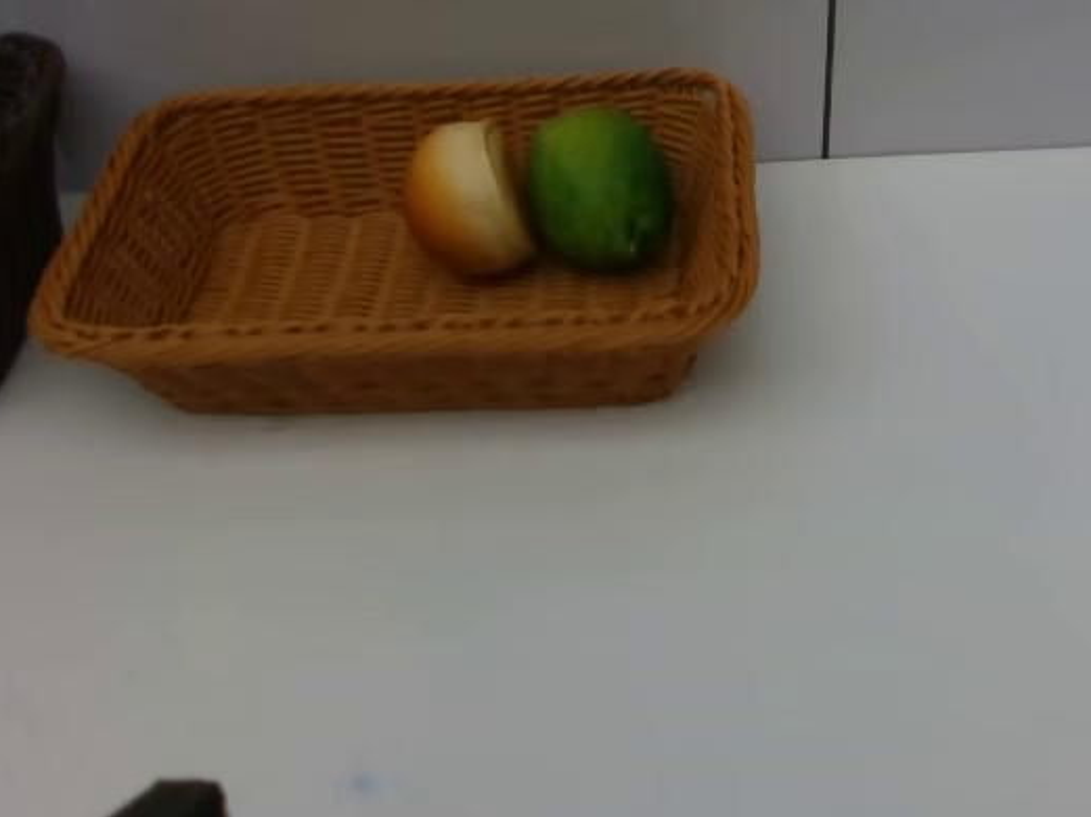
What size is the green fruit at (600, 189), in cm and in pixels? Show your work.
Real span: about 6.7 cm
Edge pixels: (600, 109), (600, 269)
Apparent span = 269 - 109 = 160 px
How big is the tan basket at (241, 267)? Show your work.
Real span: about 27.8 cm
Edge pixels: (50, 264), (757, 232)
Apparent span = sqrt((757 - 50)^2 + (264 - 232)^2) = 708 px
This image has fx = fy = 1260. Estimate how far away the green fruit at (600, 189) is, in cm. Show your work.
Distance = focal length * real span / apparent span = 1260 * 6.7 / 160 = 52.8 cm
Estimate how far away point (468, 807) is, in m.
0.392
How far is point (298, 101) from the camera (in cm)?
57.4
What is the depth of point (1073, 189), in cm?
59.3
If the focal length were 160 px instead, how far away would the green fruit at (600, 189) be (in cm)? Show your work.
Distance = focal length * real span / apparent span = 160 * 6.7 / 160 = 6.7 cm
